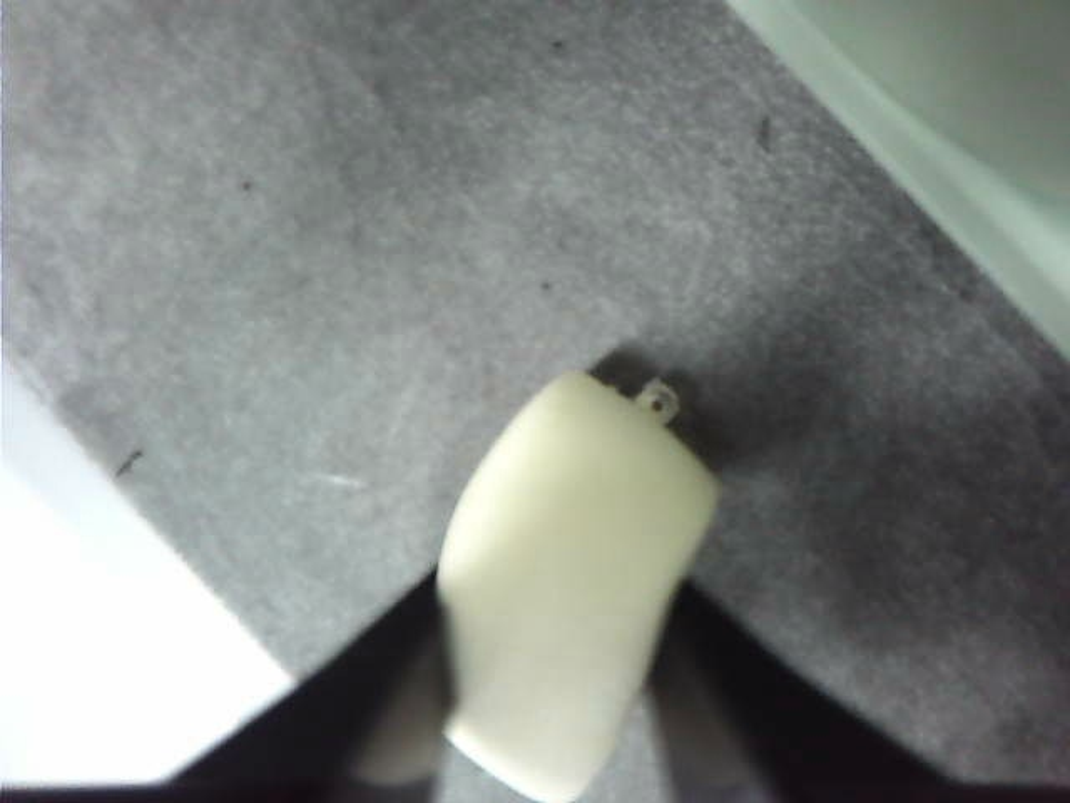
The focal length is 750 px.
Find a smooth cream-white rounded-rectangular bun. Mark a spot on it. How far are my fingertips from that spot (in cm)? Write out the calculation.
Where the fingertips would meet: at (554, 580), depth ≈ 12.3 cm
Smooth cream-white rounded-rectangular bun: at (585, 511), depth ≈ 10.0 cm
Ahead = object depth − fingertip depth = 10.0 − 12.3 = -2.3 cm
Right of the fingertips ≈ 0.4 cm
Down from the fingertips ≈ -1.5 cm
Total distance = √(ahead² + right² + down²) = √((-2.3)² + 0.4² + (-1.5)²) = 2.8 cm
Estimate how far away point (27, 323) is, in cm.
16.2
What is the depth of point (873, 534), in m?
0.124
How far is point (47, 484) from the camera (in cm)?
16.9
